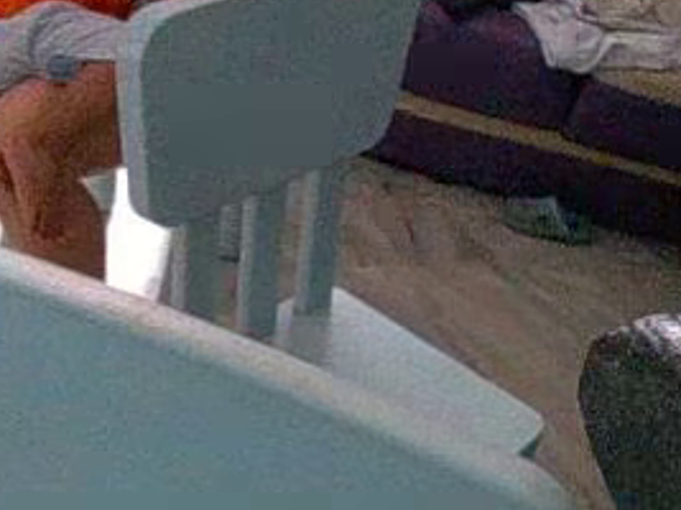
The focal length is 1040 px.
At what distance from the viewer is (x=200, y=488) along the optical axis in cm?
44.1

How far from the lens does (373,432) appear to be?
41.5 cm

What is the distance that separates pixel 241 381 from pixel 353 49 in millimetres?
607

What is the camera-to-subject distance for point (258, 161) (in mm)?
919

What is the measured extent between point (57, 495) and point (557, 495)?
217mm

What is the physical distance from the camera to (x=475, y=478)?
41.1cm

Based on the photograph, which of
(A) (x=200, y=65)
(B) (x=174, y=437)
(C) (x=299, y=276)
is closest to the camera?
(B) (x=174, y=437)

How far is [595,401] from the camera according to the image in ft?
0.36

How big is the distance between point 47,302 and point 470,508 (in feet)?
0.63

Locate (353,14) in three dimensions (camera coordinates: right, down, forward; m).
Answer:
(0.009, -0.216, 0.956)

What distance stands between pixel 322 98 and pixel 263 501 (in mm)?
585

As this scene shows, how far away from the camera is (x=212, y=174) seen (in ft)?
2.87

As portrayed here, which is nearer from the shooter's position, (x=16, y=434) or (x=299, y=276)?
(x=16, y=434)

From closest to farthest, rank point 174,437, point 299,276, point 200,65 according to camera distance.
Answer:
point 174,437
point 200,65
point 299,276

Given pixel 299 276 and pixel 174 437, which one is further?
pixel 299 276

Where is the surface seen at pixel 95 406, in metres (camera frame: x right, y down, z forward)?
(-0.106, 0.066, 0.441)

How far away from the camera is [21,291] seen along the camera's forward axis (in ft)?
1.43

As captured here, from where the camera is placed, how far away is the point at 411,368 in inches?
42.29

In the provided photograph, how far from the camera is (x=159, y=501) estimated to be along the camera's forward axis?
448 millimetres

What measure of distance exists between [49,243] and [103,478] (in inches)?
27.63

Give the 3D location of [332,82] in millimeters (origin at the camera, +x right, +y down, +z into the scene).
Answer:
(-10, -156, 968)

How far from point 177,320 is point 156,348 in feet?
0.06

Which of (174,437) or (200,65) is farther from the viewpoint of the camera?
(200,65)
